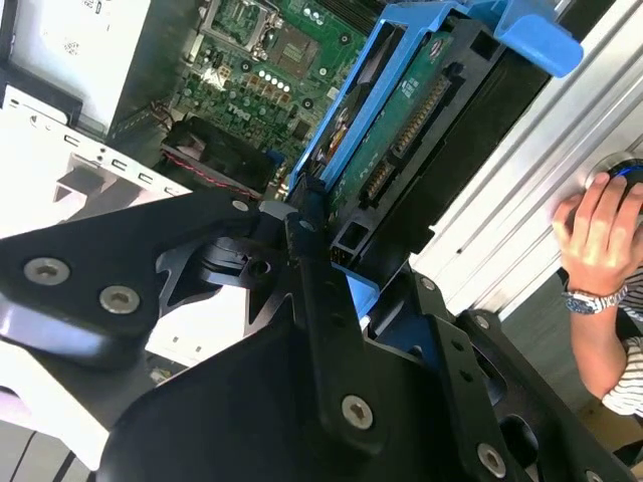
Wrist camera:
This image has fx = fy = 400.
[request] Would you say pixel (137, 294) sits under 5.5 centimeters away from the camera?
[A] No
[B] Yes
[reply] [A] No
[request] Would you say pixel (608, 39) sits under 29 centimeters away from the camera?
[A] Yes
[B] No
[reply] [B] No
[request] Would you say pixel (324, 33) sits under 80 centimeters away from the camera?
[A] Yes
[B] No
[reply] [A] Yes
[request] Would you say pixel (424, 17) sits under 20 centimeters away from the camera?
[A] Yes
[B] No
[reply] [A] Yes
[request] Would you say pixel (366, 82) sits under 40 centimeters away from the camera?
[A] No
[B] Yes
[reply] [B] Yes
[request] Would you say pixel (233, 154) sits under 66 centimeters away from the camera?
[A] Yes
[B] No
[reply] [A] Yes
